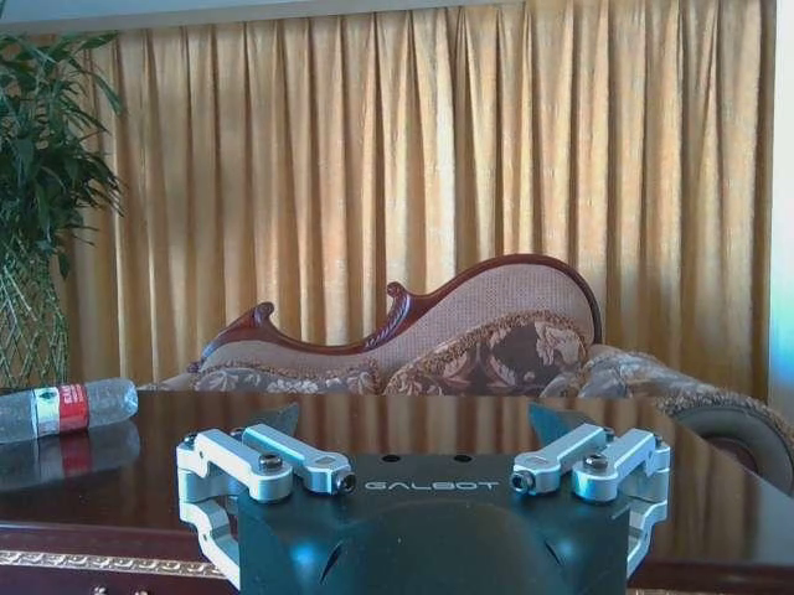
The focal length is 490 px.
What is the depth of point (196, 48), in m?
2.58
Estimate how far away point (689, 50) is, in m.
2.34
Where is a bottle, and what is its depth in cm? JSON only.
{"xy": [53, 409], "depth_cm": 61.7}
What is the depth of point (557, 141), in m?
2.44
